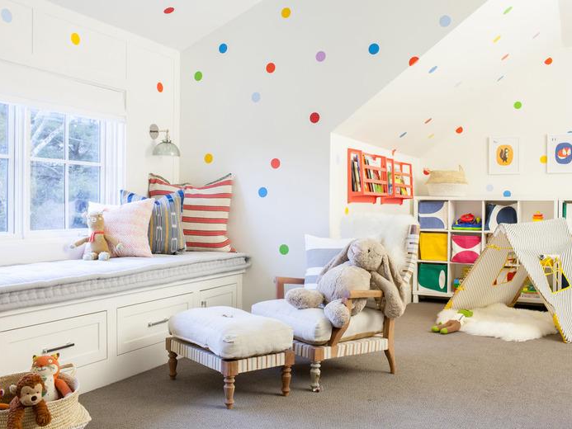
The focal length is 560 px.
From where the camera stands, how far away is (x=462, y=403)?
2551 millimetres

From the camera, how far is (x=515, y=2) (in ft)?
11.6

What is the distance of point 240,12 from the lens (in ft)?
12.8

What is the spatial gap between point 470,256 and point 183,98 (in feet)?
9.27

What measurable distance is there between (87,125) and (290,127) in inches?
51.7

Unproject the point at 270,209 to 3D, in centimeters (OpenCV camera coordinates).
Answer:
(-11, -4, 382)

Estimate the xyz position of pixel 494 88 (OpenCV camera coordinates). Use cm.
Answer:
(187, -113, 506)

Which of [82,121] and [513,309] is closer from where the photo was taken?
[82,121]

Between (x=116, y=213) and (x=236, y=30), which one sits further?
(x=236, y=30)

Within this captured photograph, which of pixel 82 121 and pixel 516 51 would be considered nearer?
pixel 82 121

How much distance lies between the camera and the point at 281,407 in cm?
251

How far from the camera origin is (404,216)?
3310 mm

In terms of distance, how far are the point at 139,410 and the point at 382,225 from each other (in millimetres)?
1682

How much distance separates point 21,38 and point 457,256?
151 inches

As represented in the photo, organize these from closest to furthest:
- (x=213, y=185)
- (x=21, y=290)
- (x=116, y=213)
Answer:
1. (x=21, y=290)
2. (x=116, y=213)
3. (x=213, y=185)

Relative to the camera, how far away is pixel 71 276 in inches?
101

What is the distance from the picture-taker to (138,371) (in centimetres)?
299

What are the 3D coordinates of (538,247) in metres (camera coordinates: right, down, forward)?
(1.82, 0.23, 4.06)

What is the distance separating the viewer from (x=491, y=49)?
160 inches

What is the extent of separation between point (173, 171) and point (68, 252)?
43.7 inches

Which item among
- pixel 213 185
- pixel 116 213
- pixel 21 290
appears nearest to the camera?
pixel 21 290

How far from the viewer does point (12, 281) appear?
2.38 m

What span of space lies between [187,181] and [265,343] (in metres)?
1.94
